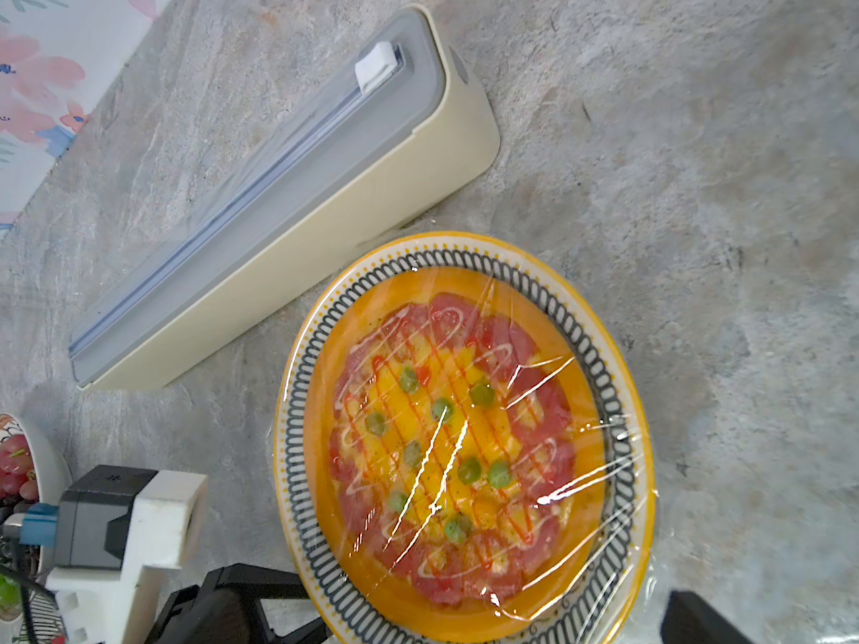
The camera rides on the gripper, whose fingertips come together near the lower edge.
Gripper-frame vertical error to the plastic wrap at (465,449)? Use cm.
3.9 centimetres down
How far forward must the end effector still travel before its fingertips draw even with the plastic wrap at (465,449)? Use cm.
around 10.7 centimetres
